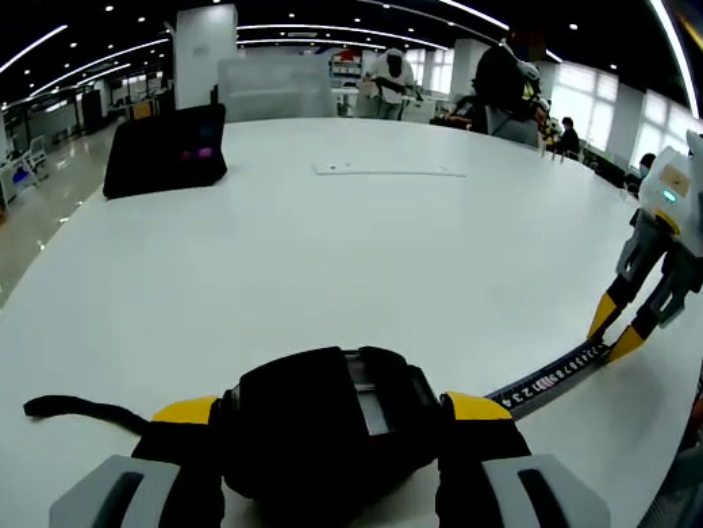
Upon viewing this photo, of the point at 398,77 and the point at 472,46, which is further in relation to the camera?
the point at 472,46

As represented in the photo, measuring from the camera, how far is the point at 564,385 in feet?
0.51

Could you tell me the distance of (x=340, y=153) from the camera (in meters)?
0.56

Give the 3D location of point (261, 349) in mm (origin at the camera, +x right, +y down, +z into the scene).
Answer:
(-59, 57, 178)

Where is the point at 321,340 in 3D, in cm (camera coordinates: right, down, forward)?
(-2.1, 5.2, 19.0)

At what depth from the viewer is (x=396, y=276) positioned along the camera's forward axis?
252 millimetres

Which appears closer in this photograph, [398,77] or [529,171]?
[529,171]

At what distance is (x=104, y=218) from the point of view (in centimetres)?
30.3

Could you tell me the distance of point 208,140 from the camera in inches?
15.24

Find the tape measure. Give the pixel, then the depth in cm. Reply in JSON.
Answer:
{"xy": [327, 432], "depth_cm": 6.5}

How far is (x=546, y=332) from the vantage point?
0.681ft

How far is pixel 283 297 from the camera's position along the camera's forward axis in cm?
21.9

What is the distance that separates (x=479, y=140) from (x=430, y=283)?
3.304 feet

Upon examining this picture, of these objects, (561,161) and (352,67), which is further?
(352,67)

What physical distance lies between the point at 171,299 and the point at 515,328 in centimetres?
28.9

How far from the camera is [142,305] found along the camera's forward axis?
0.19 metres

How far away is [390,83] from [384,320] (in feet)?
9.18

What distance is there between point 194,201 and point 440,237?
327mm
